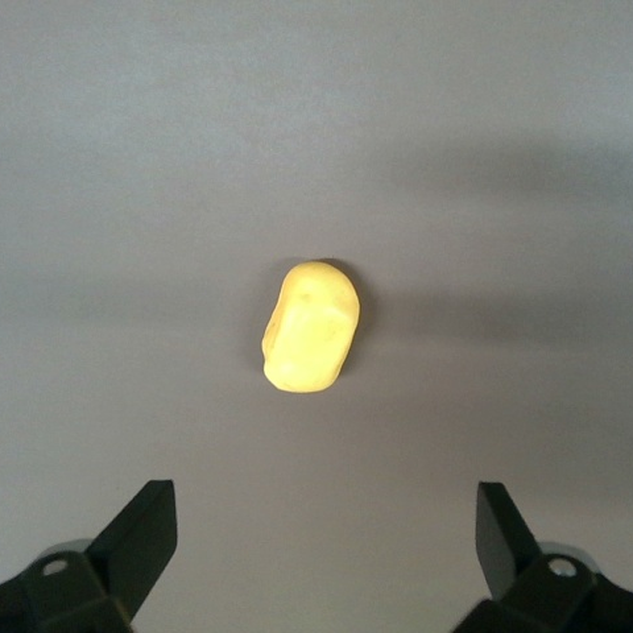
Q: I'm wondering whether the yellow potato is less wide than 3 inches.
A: Yes
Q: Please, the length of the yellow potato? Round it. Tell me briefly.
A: Around 3 inches, longest side.
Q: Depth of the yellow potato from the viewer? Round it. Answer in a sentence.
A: The yellow potato sits about 12 inches away.
